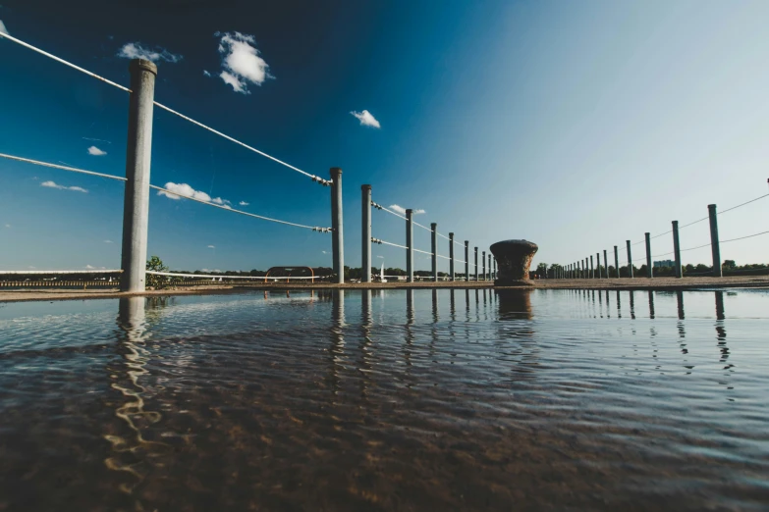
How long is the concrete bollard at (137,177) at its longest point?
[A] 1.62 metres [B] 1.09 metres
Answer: B
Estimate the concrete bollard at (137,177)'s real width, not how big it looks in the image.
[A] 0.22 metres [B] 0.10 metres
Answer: B
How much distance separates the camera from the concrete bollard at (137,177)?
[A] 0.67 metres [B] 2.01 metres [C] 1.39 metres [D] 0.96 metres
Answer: B
